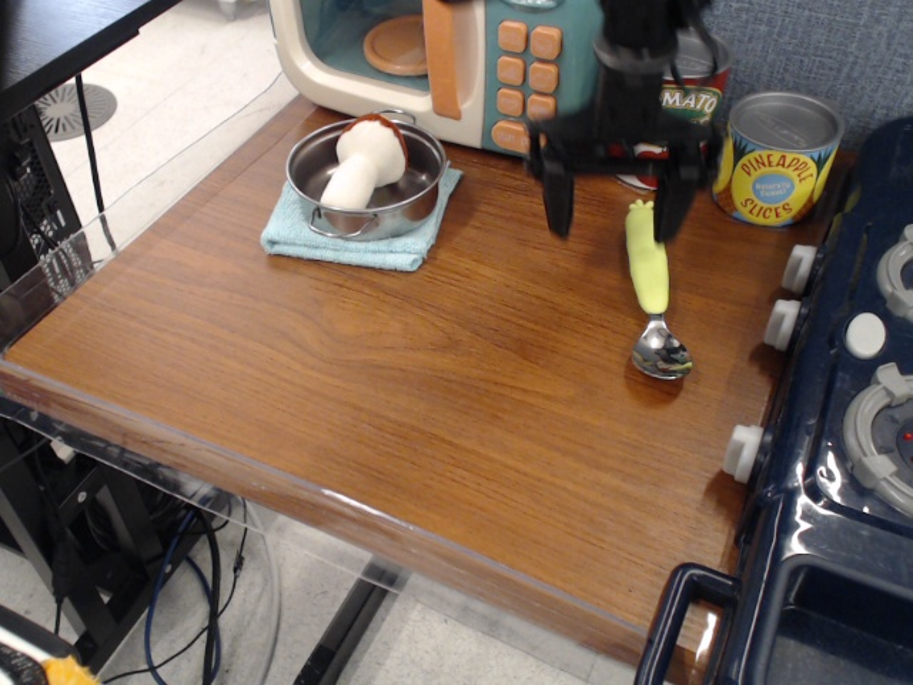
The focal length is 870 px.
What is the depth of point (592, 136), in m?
0.437
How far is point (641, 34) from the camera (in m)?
0.393
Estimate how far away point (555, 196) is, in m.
0.461
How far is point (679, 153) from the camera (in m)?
0.450
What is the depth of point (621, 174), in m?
0.458
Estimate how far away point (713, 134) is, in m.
0.435
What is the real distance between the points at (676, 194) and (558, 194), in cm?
6.1
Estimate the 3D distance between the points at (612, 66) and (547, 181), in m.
0.074
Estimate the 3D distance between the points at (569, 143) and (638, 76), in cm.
6.4
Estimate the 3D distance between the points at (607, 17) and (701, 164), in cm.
9.2
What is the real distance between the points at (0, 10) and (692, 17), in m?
0.327
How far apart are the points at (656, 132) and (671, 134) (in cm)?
0.7
